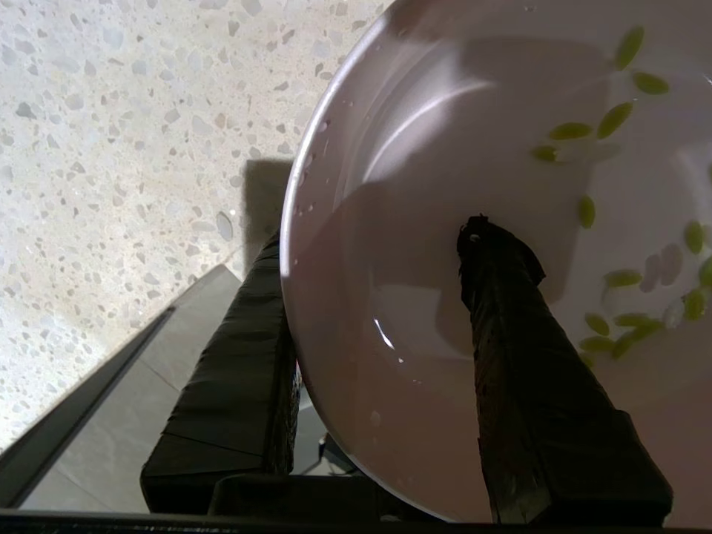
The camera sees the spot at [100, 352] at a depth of 15.4cm.
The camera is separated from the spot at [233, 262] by 13.2cm.
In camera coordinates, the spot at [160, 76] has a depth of 10.5cm.
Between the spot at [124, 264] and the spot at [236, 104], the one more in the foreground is the spot at [236, 104].
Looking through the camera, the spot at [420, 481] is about 11.3cm away.
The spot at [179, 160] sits 11.5cm from the camera.
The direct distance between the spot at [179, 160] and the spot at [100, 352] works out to 7.7cm.
